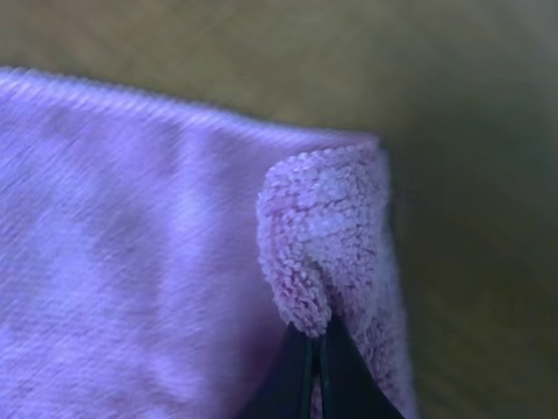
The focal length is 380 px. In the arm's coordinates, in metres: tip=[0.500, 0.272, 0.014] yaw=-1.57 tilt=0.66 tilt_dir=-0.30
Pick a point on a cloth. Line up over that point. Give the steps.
Cloth: at (140, 205)
Spot straight below the gripper: (309, 346)
Offset right in the picture ~ -0.046 m
Offset up in the picture ~ 0.037 m
Picture right, in the arm's axes = (cos(yaw), sin(yaw)) = (cos(-1.57), sin(-1.57)) = (0.001, -1.000)
Picture up, in the arm's axes = (-sin(yaw), cos(yaw)) = (1.000, 0.001)
Move = offset right * picture right + offset up * picture up = -0.046 * (0.001, -1.000) + 0.037 * (1.000, 0.001) = (0.037, 0.046) m
Target = tip + move = (0.500, 0.272) + (0.037, 0.046) = (0.537, 0.318) m
Length of the move = sqrt(0.037**2 + 0.046**2) = 0.059 m
Lined up before the move (within 0.02 m)? 0.059 >= 0.02, so no
